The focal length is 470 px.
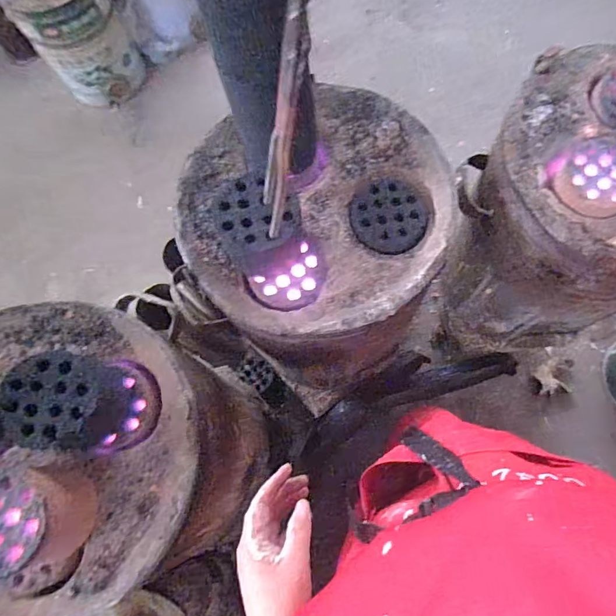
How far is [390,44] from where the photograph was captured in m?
1.808

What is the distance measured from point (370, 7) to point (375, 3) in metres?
0.021

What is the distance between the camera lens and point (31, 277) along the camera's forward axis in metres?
1.596

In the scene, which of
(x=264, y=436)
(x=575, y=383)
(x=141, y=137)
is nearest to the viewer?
(x=264, y=436)

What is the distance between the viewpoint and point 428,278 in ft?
1.905

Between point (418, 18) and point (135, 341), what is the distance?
66.66 inches

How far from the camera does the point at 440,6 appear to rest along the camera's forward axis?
165.8 centimetres

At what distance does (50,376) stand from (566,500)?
1.587 feet

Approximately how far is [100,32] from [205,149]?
1200mm

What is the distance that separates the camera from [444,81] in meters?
1.745

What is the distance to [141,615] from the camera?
662 mm

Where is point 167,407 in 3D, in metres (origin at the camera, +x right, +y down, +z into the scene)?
(-0.169, 0.122, 0.581)

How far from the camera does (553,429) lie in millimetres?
1346

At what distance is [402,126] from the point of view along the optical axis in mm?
655

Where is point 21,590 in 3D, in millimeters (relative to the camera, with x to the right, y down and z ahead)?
(-303, 302, 511)

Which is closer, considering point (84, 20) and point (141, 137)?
point (84, 20)

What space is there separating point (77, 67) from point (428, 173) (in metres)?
1.447

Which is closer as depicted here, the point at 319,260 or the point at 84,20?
the point at 319,260

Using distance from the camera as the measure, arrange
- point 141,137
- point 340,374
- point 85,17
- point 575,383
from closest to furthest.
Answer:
point 340,374, point 575,383, point 85,17, point 141,137

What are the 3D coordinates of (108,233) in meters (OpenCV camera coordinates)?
(-0.667, -0.246, 1.648)

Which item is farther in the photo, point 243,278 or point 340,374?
point 340,374

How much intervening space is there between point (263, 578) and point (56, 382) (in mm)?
294

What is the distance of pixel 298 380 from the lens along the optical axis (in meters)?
1.055
